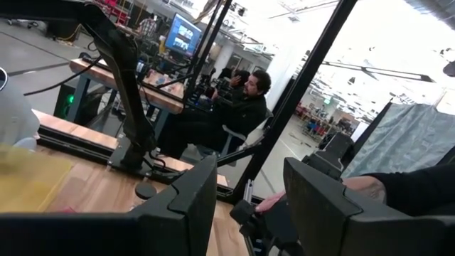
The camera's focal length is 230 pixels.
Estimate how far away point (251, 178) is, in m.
0.77
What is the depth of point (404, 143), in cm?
222.6
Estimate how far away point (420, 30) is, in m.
3.04
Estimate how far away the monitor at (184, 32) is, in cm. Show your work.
Physical span ~ 42.1 cm
Endpoints: (177, 51), (189, 21)
Apparent span = sqrt((189 - 177)**2 + (51 - 21)**2) = 32 px
Depth = focal length * physical span / apparent span = 230 * 42.1 / 32 = 302.6 cm
